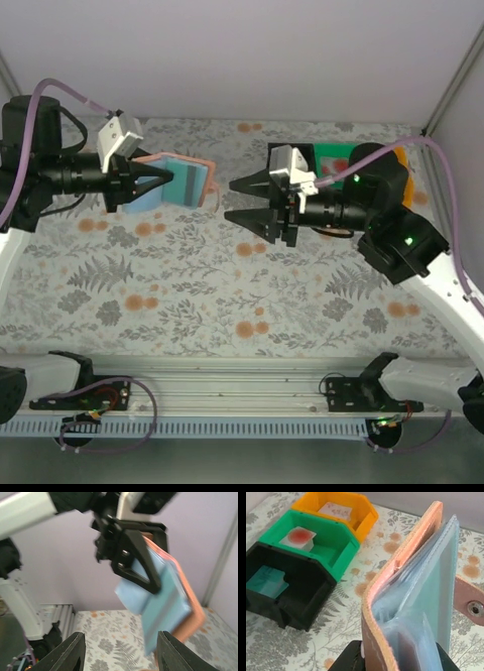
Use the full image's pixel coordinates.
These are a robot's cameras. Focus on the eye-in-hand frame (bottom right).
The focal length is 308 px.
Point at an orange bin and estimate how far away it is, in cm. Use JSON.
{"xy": [364, 523], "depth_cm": 74.5}
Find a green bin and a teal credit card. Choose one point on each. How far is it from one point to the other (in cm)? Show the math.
Green bin: at (345, 558), depth: about 66.4 cm
Teal credit card: at (265, 580), depth: about 62.8 cm
Offset across the image: about 16.4 cm
Depth offset = 66.4 - 62.8 = 3.6 cm
Total distance = sqrt(offset across the image^2 + depth offset^2) = sqrt(16.4^2 + 3.6^2) = 16.8 cm
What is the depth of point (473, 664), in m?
0.545
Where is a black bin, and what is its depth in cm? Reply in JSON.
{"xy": [318, 605], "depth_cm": 58.0}
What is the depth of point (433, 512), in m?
0.127
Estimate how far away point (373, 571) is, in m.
0.694
